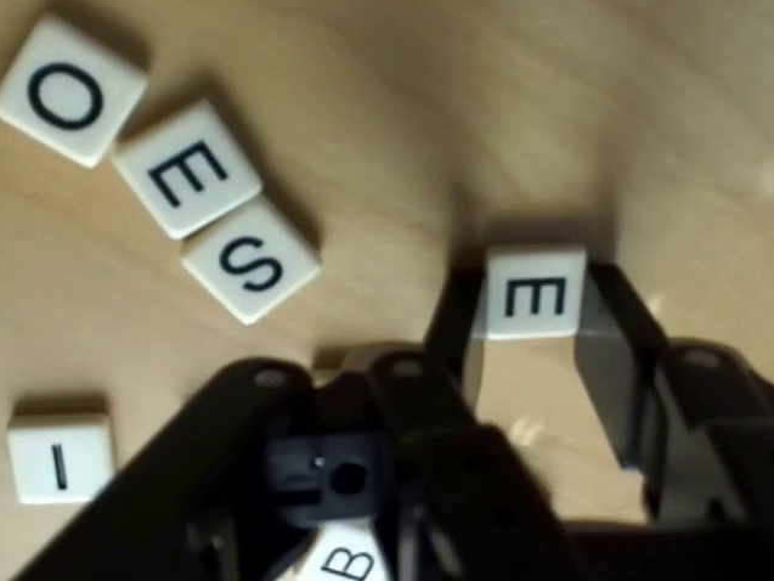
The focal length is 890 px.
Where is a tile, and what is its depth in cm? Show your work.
Location: (69, 91)
Opposite edges: (15, 60), (122, 125)
Apparent size = √((122 - 15)² + (125 - 60)²) = 125 px
True size ≈ 1.9 cm
Distance = focal length · true size / apparent size = 890 · 1.9 / 125 = 13.5 cm
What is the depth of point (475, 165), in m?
0.16
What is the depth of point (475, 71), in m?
0.15
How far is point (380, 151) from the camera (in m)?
0.15
